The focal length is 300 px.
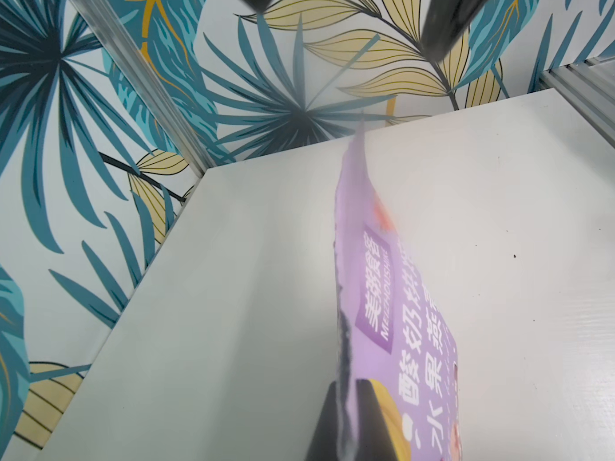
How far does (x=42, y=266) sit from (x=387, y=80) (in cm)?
59.6

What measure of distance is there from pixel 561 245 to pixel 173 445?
0.446 meters

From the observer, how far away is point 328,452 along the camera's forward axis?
2.61 inches

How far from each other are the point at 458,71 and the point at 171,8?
0.518 m

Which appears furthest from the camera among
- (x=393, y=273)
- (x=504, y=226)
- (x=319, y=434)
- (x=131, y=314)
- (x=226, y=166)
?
(x=226, y=166)

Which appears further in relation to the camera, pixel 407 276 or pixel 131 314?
pixel 131 314

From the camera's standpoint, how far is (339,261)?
0.116m

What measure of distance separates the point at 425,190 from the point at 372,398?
385 mm

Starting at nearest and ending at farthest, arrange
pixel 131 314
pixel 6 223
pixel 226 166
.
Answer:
1. pixel 6 223
2. pixel 131 314
3. pixel 226 166

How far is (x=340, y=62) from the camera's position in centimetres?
54.7

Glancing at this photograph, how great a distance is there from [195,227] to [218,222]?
0.150 feet

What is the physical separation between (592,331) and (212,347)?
39.5 centimetres

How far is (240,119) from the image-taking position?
0.663 meters

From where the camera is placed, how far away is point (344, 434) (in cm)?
7.1

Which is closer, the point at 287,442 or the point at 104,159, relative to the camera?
the point at 287,442

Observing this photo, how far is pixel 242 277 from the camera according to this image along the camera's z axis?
0.443 metres

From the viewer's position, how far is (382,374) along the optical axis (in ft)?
0.360

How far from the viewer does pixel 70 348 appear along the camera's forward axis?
451 millimetres

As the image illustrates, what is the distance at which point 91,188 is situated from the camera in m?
0.514

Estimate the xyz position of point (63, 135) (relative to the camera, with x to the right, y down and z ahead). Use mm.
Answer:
(-353, -131, 491)

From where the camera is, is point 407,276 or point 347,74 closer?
point 407,276

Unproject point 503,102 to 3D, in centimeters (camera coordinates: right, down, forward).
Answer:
(35.2, -21.6, 48.4)

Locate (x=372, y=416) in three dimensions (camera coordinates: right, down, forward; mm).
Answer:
(17, 44, 75)
